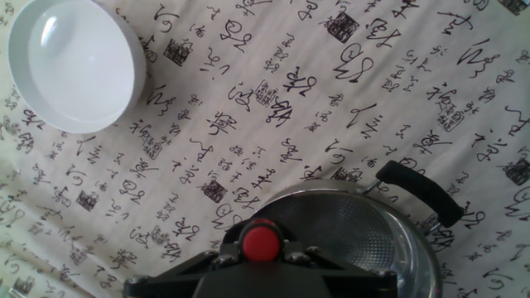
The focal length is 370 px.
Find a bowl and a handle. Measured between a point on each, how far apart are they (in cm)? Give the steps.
Bowl: at (76, 58), depth ≈ 54.0 cm
Handle: at (396, 175), depth ≈ 42.5 cm
Offset in the image plane ≈ 44.9 cm
Depth offset = 54.0 - 42.5 = 11.5 cm
Distance = √(offset in the image plane² + depth offset²) = √(44.9² + 11.5²) = 46.3 cm
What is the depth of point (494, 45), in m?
0.464
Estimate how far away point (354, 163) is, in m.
0.539
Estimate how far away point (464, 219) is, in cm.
53.5
